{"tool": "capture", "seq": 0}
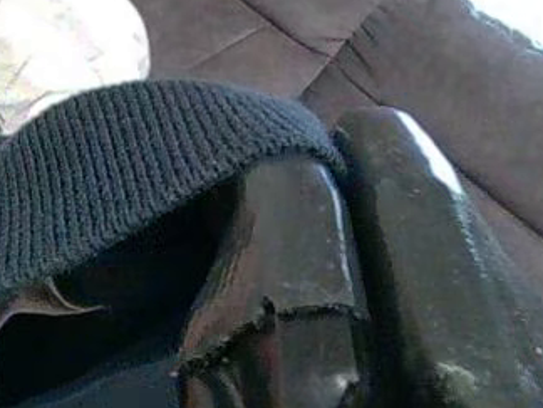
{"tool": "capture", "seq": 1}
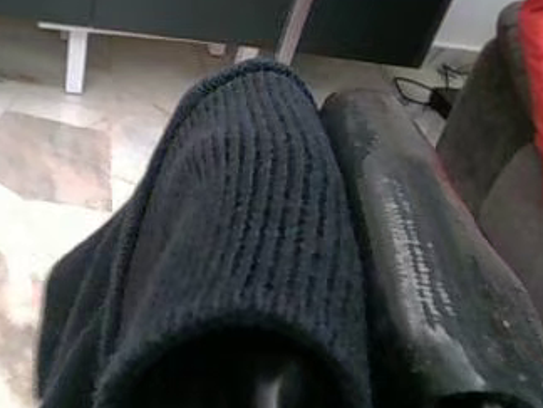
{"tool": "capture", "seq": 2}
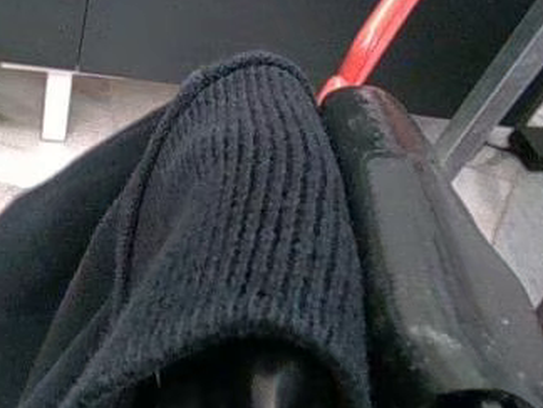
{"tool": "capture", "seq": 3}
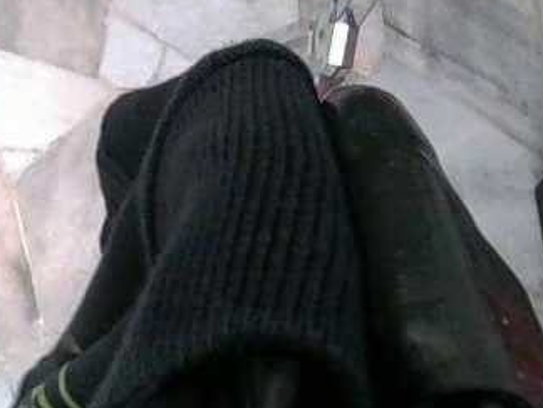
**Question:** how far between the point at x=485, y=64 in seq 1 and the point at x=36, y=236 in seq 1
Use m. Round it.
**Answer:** 0.84 metres.

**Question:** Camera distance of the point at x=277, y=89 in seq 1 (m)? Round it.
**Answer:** 0.08 metres.

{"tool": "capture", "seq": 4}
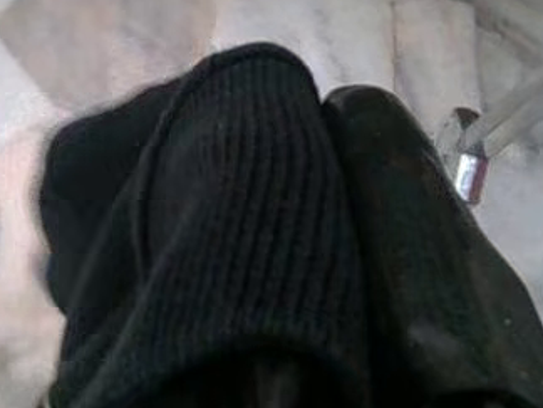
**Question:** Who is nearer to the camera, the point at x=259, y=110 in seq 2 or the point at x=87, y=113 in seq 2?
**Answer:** The point at x=259, y=110 in seq 2.

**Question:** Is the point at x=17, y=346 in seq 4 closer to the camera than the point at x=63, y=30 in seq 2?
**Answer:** Yep.

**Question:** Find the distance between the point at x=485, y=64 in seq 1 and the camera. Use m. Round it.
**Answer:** 1.20 metres.

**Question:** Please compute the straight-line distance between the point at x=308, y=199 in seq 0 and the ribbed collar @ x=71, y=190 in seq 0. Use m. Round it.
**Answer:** 0.03 metres.

